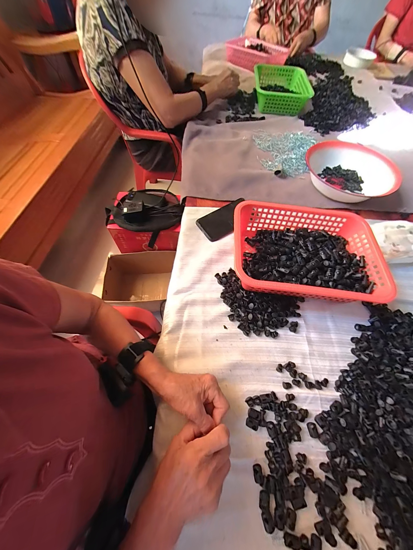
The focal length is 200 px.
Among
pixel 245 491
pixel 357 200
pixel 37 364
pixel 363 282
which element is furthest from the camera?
pixel 357 200

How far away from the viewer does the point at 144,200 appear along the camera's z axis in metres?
0.782

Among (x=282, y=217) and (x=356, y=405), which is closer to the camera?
(x=356, y=405)

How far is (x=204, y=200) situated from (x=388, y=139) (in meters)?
0.791

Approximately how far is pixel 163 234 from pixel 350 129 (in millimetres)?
821

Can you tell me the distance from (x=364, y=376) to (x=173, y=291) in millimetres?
381

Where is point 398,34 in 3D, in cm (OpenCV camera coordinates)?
(112.0, -140.6, 116.7)

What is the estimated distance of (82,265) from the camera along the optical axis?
100.9 centimetres

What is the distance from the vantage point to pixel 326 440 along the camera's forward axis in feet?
1.030

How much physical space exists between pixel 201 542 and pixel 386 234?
2.074 ft

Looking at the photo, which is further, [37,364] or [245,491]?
[245,491]

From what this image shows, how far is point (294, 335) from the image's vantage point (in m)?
0.398

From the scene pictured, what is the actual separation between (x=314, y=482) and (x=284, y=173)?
27.41 inches

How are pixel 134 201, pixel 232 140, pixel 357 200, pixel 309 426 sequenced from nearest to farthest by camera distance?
pixel 309 426, pixel 357 200, pixel 232 140, pixel 134 201

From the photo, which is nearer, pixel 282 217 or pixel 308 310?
pixel 308 310

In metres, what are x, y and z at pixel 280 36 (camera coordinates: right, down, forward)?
(0.411, -1.319, 1.107)

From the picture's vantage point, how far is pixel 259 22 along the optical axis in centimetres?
114.9

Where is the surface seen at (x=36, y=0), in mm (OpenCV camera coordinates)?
(-1072, -1729, 1260)

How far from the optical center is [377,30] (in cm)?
124.0

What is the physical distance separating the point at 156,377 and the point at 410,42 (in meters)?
2.134

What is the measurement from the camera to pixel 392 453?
0.935ft

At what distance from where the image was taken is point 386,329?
0.387m

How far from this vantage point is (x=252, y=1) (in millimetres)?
1117
